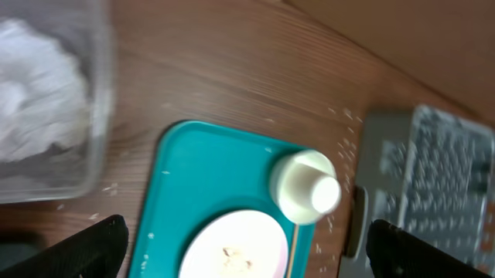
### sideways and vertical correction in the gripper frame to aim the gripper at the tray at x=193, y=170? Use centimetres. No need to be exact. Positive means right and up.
[-8, -13]

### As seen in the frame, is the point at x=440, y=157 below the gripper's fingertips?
no

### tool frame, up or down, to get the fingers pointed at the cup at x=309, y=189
down

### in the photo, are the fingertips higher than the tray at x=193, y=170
no

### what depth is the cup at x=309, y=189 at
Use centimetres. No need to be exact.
36

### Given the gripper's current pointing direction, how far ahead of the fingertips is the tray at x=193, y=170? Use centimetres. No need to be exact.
24

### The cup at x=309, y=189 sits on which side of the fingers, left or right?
right

